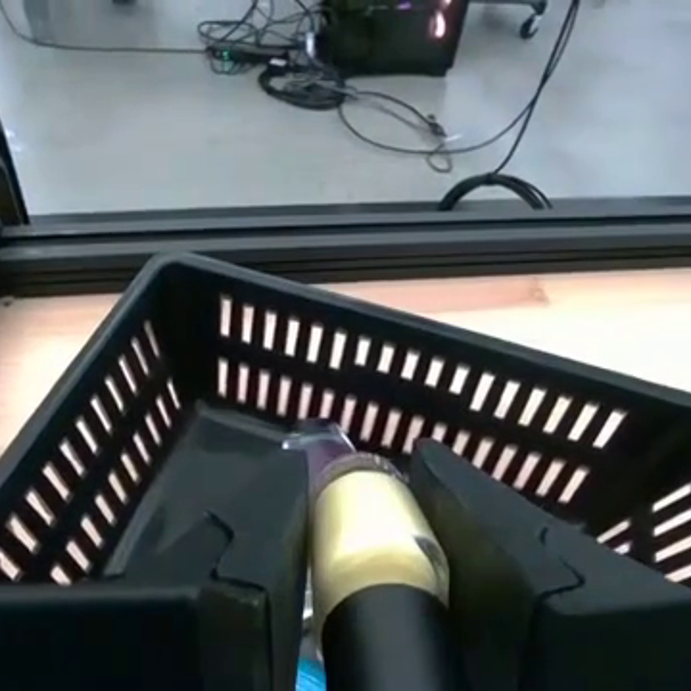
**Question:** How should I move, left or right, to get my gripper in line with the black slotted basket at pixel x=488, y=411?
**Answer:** Right, no doubt.

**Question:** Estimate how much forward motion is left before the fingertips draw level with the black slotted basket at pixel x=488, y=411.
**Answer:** 6.2 cm in the pointing direction.

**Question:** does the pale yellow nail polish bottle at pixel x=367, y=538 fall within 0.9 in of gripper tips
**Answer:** no

